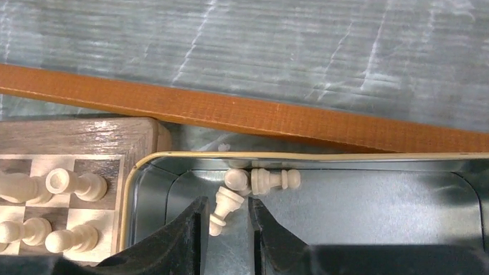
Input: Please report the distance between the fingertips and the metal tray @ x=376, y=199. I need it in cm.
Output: Around 9.0 cm
